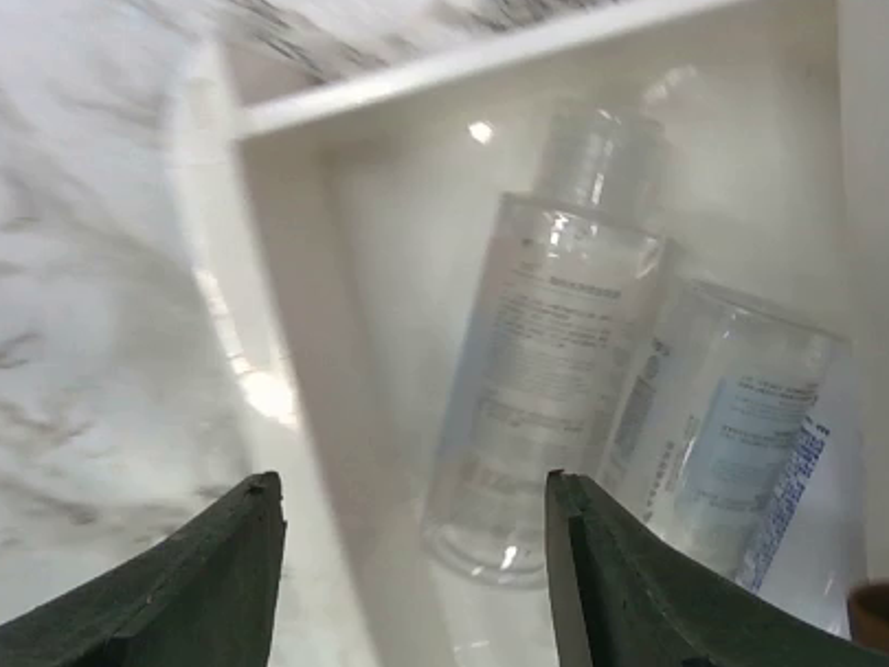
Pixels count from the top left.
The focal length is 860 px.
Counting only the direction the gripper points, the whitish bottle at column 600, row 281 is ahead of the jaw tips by 76 mm.
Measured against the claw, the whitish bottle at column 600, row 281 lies right.
